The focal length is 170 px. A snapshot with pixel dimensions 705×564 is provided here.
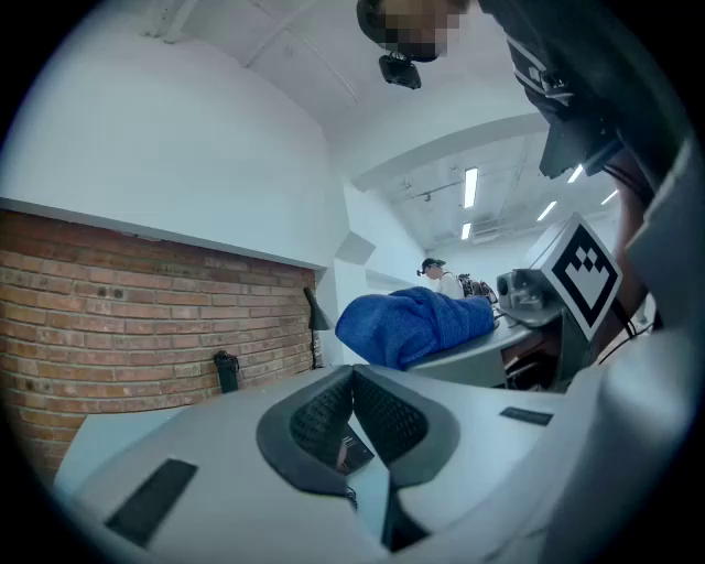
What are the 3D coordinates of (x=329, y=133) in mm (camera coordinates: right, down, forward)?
(-238, -1673, 1463)

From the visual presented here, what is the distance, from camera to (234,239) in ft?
2.10

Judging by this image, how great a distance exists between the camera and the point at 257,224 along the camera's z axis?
2.453 feet

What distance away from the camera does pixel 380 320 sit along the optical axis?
0.12 metres

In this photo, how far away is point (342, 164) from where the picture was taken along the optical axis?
137.8cm

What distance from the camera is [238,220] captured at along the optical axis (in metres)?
0.66

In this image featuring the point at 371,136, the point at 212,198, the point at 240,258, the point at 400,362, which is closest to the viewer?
the point at 400,362

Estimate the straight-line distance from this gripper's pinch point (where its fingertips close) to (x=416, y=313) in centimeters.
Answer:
5.2

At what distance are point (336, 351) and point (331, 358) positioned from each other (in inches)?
2.61

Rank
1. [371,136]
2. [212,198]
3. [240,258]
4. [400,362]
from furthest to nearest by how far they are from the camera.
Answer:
[371,136] > [240,258] > [212,198] > [400,362]

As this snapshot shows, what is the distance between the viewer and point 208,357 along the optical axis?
1.826 ft

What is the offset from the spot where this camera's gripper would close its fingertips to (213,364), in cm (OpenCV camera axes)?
(-61.3, 29.6, 45.3)

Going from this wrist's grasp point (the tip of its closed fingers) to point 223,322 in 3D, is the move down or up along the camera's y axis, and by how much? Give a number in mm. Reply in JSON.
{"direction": "down", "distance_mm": 122}

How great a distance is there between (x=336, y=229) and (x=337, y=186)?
418 mm

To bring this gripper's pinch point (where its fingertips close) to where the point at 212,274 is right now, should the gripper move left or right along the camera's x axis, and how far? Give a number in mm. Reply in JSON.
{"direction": "left", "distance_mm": 657}

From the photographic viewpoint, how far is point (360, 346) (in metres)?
0.12

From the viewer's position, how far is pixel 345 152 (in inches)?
54.22

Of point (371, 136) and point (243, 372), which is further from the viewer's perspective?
point (371, 136)

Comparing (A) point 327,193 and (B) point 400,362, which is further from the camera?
(A) point 327,193

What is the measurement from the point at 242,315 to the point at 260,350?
0.21m

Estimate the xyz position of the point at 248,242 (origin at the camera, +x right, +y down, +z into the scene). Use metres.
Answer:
(-0.485, -0.196, 0.699)

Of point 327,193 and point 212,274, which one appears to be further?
point 327,193

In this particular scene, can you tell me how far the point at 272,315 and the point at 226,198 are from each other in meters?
0.65

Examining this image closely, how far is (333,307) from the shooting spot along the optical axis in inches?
44.42

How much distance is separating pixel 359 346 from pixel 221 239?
769 millimetres

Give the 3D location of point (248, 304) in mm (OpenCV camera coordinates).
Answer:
(-531, 104, 775)

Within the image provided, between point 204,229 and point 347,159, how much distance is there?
4.581 ft
